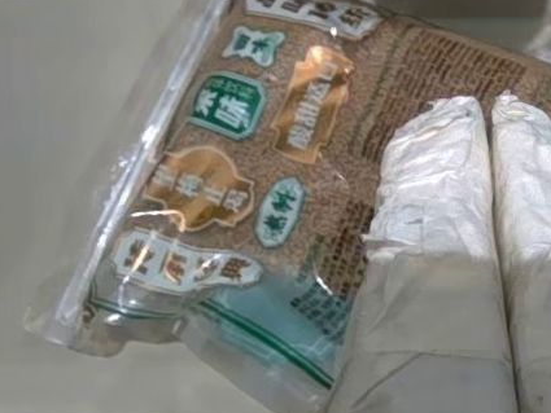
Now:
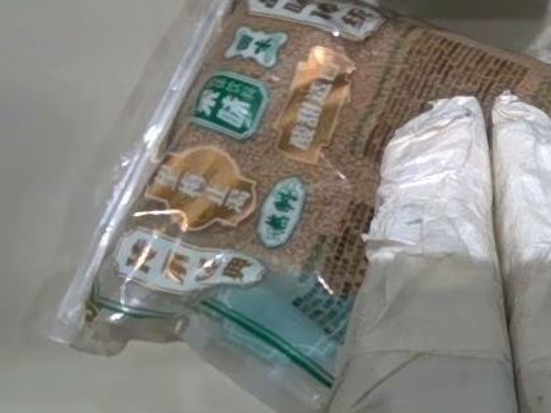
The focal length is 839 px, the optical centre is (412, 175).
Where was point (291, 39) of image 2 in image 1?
[288, 38]
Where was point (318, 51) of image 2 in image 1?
[316, 50]
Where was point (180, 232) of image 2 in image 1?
[178, 232]
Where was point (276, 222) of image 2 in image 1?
[274, 222]
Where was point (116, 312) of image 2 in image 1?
[113, 313]
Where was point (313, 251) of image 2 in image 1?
[311, 251]
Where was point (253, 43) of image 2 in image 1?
[250, 42]
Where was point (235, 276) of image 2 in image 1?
[233, 276]
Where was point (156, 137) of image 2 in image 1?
[153, 138]
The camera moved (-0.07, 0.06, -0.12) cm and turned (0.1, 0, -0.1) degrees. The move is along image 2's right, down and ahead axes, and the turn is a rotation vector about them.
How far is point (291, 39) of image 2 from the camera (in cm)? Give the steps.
Same point in image 1: (288, 38)
Lens distortion: small
Corrected for the turn = (288, 38) rotated by (-0.1, 0, 0.1) degrees = (288, 39)
Disparity in x = 288 − 291 = -3 px, too small to triangulate
Depth ≈ 36.7 cm
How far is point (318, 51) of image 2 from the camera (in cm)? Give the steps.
Same point in image 1: (316, 50)
Lens distortion: small
Corrected for the turn = (316, 50) rotated by (-0.1, 0, 0.1) degrees = (316, 51)
Disparity in x = 316 − 318 = -2 px, too small to triangulate
Depth ≈ 36.2 cm
